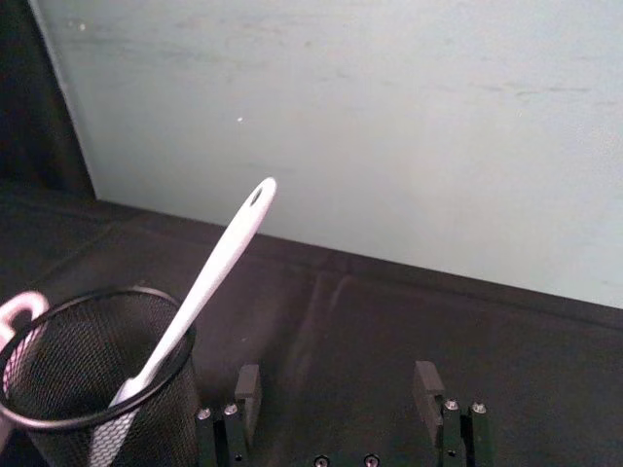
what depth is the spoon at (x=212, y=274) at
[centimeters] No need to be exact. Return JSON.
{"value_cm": 17}

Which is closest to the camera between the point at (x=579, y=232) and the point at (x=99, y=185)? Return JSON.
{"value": "point at (x=579, y=232)"}

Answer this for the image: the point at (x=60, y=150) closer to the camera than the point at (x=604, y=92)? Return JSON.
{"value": false}

